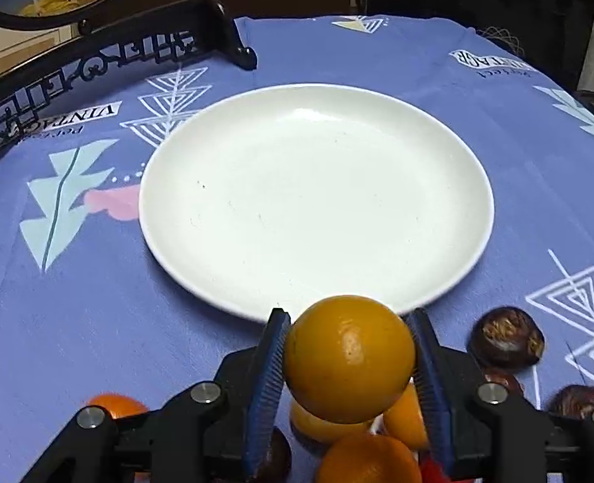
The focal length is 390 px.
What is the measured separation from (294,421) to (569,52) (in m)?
1.614

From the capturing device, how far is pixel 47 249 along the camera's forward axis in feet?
0.876

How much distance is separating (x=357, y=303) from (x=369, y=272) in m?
0.145

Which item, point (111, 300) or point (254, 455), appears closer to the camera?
point (254, 455)

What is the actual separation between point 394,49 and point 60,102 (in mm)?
458

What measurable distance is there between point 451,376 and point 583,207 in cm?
30.8

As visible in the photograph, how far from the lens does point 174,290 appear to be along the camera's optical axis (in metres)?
0.242

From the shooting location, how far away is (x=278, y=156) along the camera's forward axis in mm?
323

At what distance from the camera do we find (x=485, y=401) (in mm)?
68

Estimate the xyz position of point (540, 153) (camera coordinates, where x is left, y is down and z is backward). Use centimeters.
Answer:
(-24.7, -8.9, -33.3)

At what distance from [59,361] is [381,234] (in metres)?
0.235

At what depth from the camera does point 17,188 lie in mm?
316

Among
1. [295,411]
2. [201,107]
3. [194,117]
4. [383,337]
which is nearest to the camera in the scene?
[383,337]

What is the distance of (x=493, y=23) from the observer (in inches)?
40.35

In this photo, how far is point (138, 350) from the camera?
0.704 ft

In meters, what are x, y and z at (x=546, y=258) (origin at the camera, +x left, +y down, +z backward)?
(-0.188, 0.015, -0.251)

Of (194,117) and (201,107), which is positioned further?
(201,107)

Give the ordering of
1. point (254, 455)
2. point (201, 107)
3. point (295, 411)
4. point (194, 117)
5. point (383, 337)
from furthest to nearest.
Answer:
point (201, 107) > point (194, 117) > point (295, 411) > point (383, 337) > point (254, 455)

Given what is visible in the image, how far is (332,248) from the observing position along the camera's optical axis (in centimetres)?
25.8

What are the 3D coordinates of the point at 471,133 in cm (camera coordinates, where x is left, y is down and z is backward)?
(-17.6, -11.0, -35.5)

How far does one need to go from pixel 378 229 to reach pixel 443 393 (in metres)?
0.199

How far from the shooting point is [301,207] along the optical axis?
283mm

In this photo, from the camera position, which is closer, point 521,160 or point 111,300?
point 111,300
